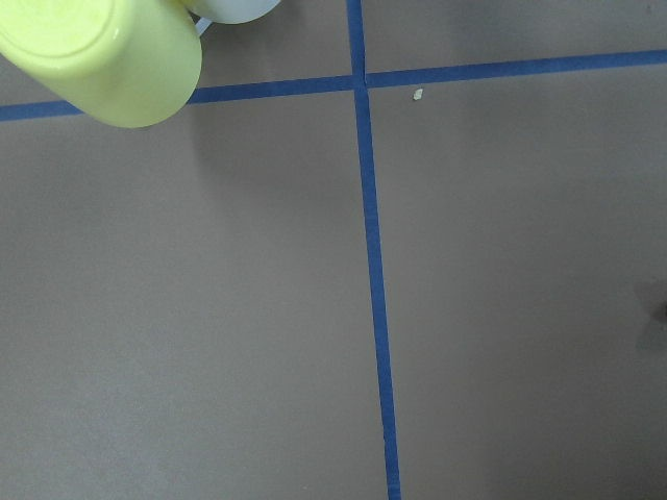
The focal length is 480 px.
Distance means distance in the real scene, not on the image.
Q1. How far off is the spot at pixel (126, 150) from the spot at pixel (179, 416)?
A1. 195 millimeters

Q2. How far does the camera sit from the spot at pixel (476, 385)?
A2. 366 millimeters

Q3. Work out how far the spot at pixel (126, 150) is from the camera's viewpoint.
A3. 333 millimeters

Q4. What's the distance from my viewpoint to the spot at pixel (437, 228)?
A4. 349 millimeters

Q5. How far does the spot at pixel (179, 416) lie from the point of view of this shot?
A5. 359 millimeters

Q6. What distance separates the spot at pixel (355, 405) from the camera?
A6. 364 millimeters

